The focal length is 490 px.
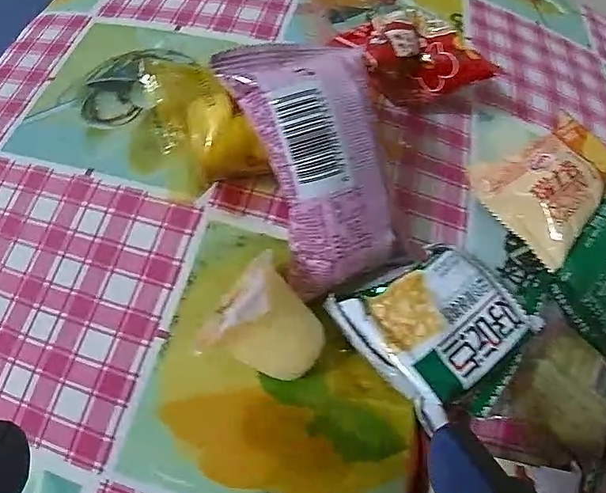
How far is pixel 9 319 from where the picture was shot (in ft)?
0.60

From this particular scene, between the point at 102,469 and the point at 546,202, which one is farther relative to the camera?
the point at 546,202

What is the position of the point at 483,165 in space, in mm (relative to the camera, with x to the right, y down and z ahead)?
(93, -42, 236)

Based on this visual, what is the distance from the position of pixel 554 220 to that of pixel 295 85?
0.451 feet

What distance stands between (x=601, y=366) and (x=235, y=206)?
7.42 inches

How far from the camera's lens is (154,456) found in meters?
0.17

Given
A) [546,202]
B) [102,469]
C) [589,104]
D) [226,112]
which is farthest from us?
[589,104]

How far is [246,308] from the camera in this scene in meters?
0.15

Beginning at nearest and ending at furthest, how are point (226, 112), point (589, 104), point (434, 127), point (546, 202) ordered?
point (226, 112) → point (546, 202) → point (434, 127) → point (589, 104)

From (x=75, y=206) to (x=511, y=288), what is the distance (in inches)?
8.47

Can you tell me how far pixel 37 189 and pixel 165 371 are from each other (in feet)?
0.38

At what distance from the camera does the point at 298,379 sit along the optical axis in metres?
0.19

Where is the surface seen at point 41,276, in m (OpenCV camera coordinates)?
(-0.116, 0.012, 0.195)

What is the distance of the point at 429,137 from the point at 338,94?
109 mm

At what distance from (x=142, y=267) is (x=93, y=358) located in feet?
0.15

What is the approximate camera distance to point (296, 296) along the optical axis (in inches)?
6.98

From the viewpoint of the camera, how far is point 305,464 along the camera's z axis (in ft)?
0.57

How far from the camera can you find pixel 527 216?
0.22m

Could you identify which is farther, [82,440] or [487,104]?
[487,104]

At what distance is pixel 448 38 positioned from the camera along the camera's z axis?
0.24 meters

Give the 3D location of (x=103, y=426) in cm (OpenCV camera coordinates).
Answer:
(-7.6, 7.0, 16.8)

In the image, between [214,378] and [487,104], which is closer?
[214,378]

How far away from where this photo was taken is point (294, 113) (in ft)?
0.55
